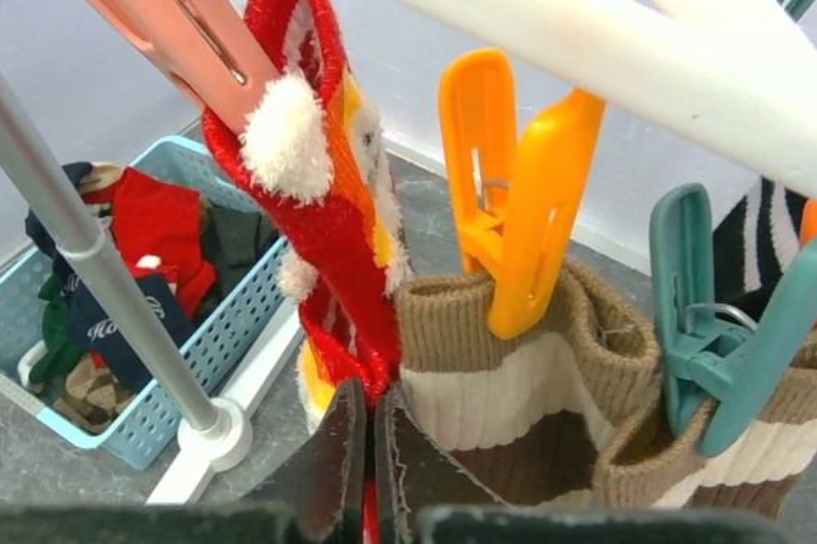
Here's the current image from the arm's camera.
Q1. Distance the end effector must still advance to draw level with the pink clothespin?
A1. 1.5 cm

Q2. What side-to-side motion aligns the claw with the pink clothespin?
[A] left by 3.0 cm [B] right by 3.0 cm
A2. A

